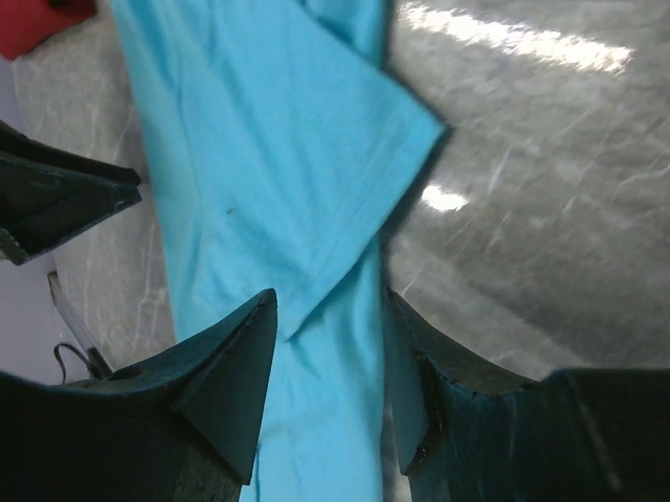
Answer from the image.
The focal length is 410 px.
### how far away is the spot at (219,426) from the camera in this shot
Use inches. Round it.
about 3 in

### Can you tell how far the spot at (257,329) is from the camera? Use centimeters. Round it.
about 12 cm

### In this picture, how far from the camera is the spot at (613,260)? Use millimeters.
about 122 mm

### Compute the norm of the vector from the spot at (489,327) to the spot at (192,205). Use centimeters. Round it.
about 20 cm

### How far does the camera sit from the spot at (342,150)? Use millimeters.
about 170 mm

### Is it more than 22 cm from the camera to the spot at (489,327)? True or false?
false

